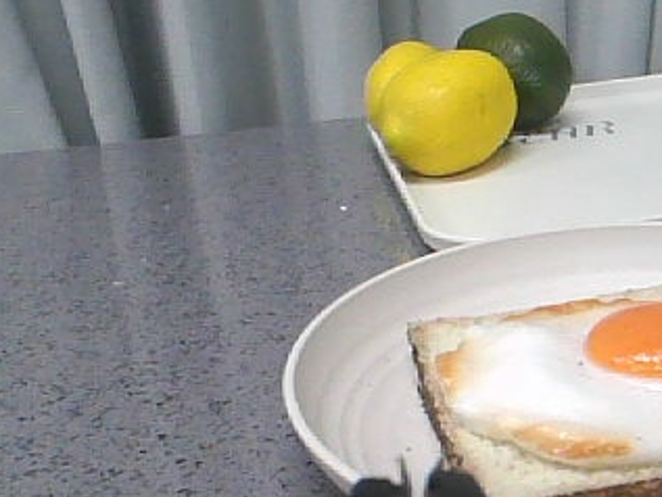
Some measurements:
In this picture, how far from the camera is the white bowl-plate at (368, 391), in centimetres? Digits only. 31
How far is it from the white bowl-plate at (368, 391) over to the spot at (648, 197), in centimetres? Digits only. 23
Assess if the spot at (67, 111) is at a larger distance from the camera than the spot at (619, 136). Yep
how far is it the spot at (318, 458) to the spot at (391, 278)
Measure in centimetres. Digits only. 12
